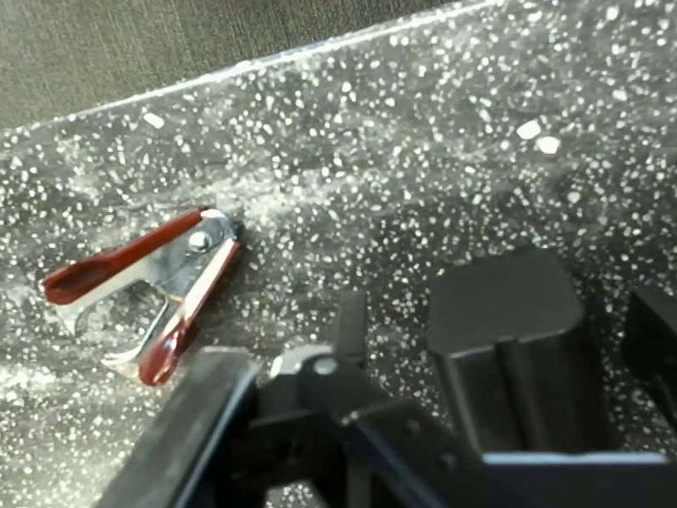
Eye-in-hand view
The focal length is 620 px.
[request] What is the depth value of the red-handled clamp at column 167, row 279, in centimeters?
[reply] 21.5 centimeters.
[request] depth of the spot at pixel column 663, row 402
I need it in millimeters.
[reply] Around 135 millimeters.
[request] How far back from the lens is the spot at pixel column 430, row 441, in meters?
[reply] Approximately 0.093 meters.
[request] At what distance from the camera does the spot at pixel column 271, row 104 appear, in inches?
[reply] I'd say 7.8 inches.
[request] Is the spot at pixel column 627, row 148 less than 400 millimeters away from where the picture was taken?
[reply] Yes.
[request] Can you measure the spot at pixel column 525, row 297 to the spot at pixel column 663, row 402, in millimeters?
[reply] I get 42 millimeters.
